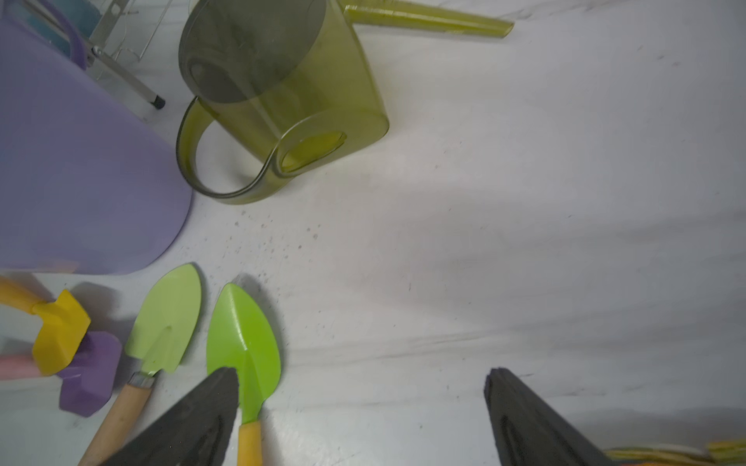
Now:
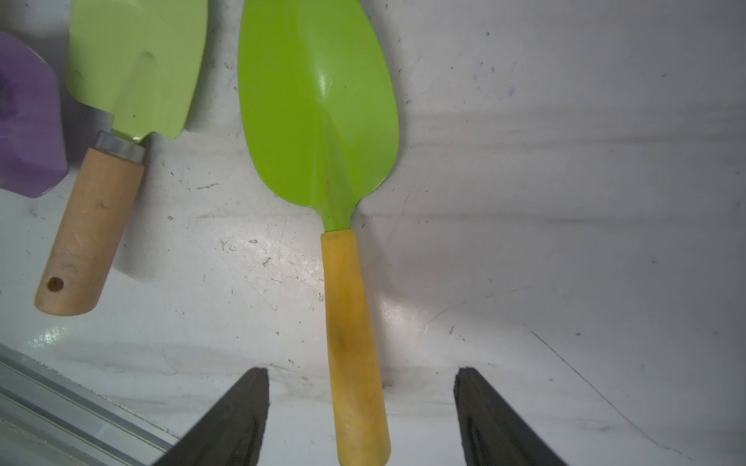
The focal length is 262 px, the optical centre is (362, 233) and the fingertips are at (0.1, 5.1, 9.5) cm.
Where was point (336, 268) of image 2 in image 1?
[241, 450]
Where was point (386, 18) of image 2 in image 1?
[277, 306]
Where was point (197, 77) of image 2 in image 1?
[190, 337]
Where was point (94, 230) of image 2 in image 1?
[113, 436]
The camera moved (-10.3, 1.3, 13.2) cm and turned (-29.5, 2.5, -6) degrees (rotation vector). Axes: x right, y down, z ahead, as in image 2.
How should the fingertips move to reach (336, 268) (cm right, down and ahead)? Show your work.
Same point in image 1: (241, 450)
Lens distortion: small
With the camera's turn undone = (241, 450) rotated by (29.5, -2.5, 6) degrees = (243, 271)
Shift in x = 243 - 336 = -93 px
Pixels from centre = 243 - 362 = -119 px
Depth = (focal length * move right - pixels from centre * move ahead) / shift = (262 * (-10.3) - (-119) * 13.2) / (-93) = (-2698.6 - (-1570.8)) / (-93) = -1127.8 / (-93) = 12.1 cm
Right of the camera = (x - centre x) * depth / focal length = (336 - 362) * 12.1 / 262 = -1.2 cm
Down from the camera = (y - centre y) * depth / focal length = (268 - 233) * 12.1 / 262 = 1.6 cm
From the fingertips = (right, down, depth) - fingertips = (-1.2, 1.6, 12.1) - (0.1, 5.1, 9.5) = (-1.3, -3.5, 2.6) cm
Between the fingers? no
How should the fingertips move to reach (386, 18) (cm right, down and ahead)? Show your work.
Same point in image 1: (277, 306)
Lens distortion: small, but non-square pixels can throw off triangulation
Depth ~ 11.4 cm
Right of the camera ~ 1.1 cm
Down from the camera ~ -8.8 cm
From the fingertips = (right, down, depth) - fingertips = (1.1, -8.8, 11.4) - (0.1, 5.1, 9.5) = (1.0, -13.9, 1.9) cm
Between the fingers? no
